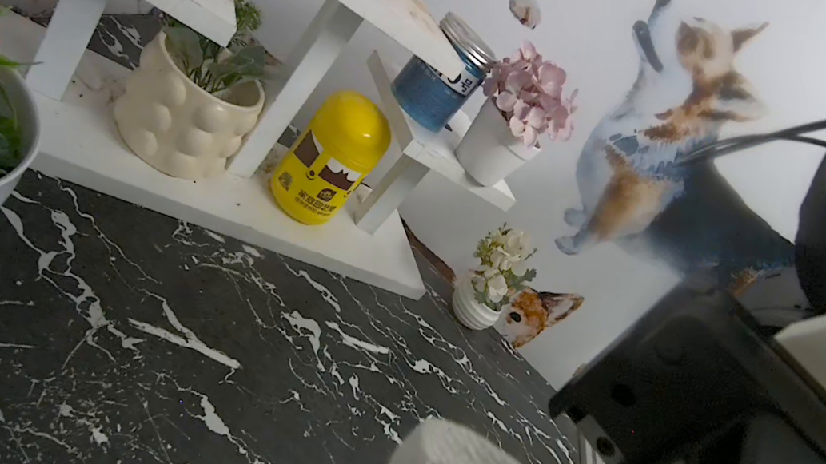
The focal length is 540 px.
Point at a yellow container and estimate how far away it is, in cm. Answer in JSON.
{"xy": [339, 149], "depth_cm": 49.0}
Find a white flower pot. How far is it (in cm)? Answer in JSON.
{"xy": [493, 152], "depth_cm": 49.1}
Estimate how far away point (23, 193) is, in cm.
36.3
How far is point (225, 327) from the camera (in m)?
0.407
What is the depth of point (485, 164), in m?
0.502
